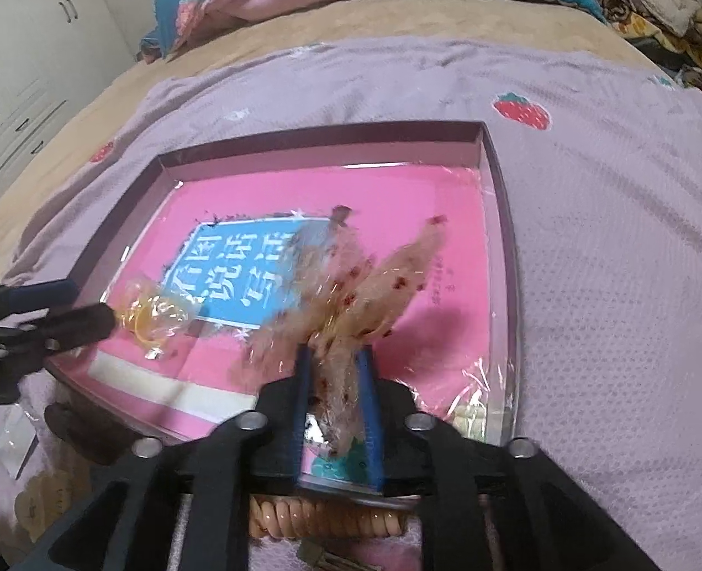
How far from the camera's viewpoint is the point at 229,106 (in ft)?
1.215

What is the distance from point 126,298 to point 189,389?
9.7 centimetres

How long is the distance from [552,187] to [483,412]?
0.159 metres

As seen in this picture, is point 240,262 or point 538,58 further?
point 538,58

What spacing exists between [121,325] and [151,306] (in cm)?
4.4

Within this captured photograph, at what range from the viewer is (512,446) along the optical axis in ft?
0.229

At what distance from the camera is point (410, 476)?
0.218 ft

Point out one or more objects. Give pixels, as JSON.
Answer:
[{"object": "small metal clip", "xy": [337, 567]}, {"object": "coiled peach hair tie", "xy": [326, 520]}]

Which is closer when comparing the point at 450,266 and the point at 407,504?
the point at 407,504

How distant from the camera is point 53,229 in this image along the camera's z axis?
0.305 m

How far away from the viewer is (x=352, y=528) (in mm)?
110

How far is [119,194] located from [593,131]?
0.490 metres

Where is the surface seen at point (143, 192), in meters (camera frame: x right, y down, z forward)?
(-0.199, -0.088, 0.273)

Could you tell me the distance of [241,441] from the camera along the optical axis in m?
0.070

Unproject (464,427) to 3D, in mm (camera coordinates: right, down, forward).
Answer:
(51, 63, 136)

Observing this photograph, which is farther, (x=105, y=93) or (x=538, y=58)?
(x=105, y=93)

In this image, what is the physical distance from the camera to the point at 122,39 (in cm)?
167.3

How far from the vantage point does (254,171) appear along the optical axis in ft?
0.914
